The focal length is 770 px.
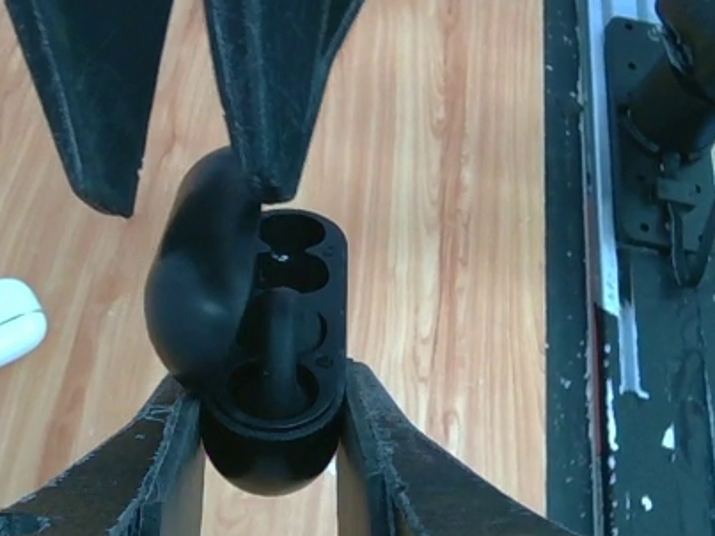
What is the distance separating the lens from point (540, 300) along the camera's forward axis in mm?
491

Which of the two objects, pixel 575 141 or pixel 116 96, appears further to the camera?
pixel 575 141

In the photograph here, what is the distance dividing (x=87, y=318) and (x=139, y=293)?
33 mm

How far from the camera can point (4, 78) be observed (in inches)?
18.99

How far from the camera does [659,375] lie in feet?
1.59

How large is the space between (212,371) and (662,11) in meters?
0.46

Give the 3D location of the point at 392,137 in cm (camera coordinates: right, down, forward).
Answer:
(2.2, -8.8, 52.6)

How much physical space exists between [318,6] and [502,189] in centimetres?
40.8

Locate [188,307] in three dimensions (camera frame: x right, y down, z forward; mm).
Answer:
(-25, 6, 109)

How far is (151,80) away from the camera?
0.487 ft

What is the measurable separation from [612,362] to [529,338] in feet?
0.17

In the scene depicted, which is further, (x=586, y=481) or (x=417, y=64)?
(x=417, y=64)

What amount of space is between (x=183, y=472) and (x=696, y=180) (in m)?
0.53

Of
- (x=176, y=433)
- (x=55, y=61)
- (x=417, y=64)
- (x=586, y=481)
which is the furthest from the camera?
(x=417, y=64)

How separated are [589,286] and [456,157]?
4.77 inches

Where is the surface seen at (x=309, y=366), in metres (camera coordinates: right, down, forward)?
(-0.008, 0.015, 0.119)

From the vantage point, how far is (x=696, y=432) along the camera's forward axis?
47.0 cm

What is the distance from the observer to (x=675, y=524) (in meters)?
0.44

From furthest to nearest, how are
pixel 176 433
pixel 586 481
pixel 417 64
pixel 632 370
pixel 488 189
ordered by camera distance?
pixel 417 64 → pixel 488 189 → pixel 632 370 → pixel 586 481 → pixel 176 433

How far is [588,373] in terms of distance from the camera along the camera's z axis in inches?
18.91

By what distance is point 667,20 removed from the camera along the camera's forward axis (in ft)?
1.59

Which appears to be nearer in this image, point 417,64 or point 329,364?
point 329,364

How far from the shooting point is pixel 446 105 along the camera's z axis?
54.8 centimetres
